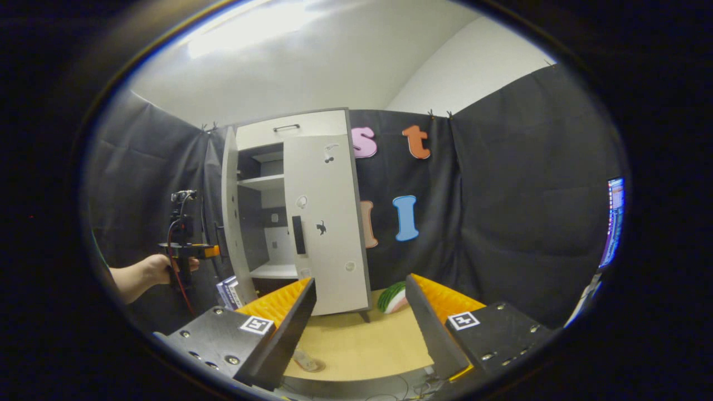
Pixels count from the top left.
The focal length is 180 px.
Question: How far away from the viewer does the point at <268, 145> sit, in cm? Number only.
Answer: 63.6

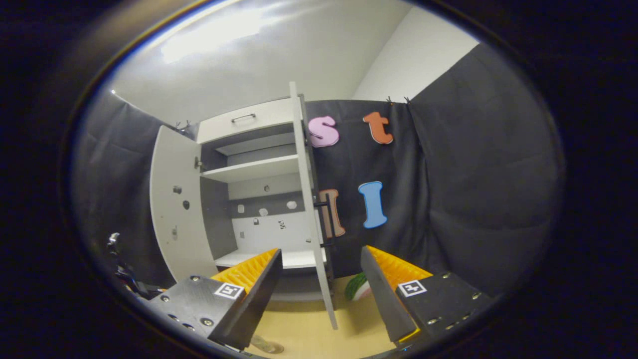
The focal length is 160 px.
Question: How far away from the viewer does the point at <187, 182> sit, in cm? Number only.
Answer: 44.8

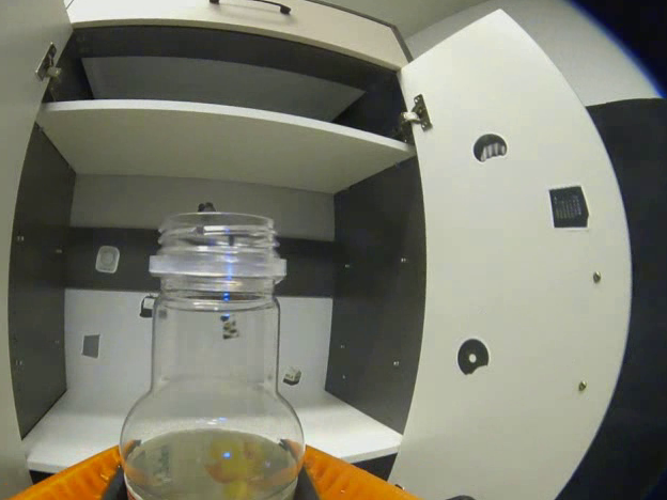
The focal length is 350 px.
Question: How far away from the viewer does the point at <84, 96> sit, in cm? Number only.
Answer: 39.6

